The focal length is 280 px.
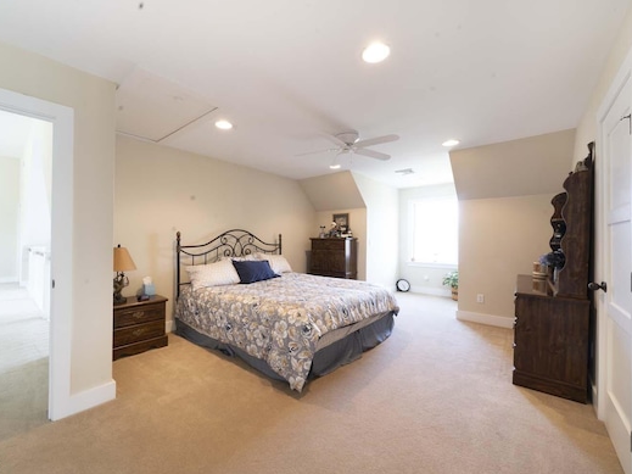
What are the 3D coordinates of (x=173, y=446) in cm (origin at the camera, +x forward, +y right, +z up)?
(171, -89, -129)

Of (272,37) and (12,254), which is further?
(12,254)

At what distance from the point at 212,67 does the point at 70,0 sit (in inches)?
31.7

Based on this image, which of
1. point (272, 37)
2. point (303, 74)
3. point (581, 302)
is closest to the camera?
point (272, 37)

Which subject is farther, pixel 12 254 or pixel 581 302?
pixel 12 254

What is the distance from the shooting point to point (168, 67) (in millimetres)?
1932

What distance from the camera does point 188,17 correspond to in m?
1.48

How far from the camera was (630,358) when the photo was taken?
173 cm

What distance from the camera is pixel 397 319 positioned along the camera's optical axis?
4632 mm

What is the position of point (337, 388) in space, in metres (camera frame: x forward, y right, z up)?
(2.51, 0.17, -1.31)

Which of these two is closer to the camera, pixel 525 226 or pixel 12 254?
pixel 525 226

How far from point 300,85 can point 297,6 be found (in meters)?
0.78

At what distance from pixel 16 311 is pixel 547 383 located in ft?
22.8

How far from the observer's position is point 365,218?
5872 mm

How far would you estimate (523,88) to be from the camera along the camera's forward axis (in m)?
2.40

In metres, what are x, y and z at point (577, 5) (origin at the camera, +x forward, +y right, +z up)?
(1.54, 1.35, 1.21)

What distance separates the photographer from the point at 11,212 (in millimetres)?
6389

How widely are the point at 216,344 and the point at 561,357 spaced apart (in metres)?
3.24

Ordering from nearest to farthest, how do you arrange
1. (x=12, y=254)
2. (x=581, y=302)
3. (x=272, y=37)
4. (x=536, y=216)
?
(x=272, y=37)
(x=581, y=302)
(x=536, y=216)
(x=12, y=254)

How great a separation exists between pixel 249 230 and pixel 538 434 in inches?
165

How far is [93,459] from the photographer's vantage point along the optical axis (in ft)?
5.13

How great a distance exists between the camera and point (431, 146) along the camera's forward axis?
3839 millimetres

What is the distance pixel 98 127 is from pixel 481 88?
9.99 ft
